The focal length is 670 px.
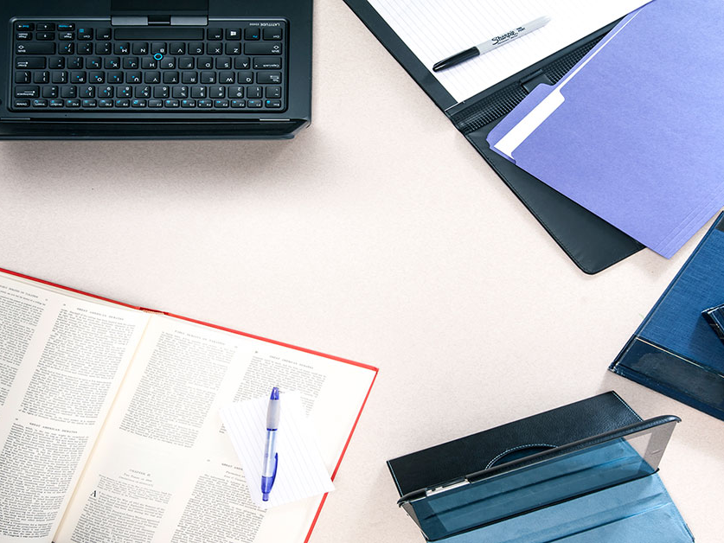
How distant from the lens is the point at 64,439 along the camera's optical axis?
83 centimetres

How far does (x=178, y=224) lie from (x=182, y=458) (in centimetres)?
30

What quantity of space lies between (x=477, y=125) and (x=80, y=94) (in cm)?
50

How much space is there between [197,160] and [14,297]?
30 centimetres

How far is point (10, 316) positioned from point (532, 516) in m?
0.68

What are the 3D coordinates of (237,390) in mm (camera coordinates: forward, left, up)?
(855, 161, -153)

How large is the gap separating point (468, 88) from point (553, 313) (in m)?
0.31

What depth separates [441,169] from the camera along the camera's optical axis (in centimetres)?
88

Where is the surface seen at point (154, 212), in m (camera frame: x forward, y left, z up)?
(0.88, 0.28, 0.08)

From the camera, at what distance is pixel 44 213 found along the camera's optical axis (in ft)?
2.87

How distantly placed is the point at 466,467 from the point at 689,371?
0.31 metres

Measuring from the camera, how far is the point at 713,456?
33.9 inches

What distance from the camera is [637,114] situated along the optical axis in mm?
864

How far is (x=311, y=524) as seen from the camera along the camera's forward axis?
33.2 inches

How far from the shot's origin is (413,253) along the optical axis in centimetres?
88

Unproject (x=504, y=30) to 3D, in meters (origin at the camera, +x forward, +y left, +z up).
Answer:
(0.88, -0.19, 0.32)

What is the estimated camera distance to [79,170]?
88cm

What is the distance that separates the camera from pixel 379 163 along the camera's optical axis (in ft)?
2.89
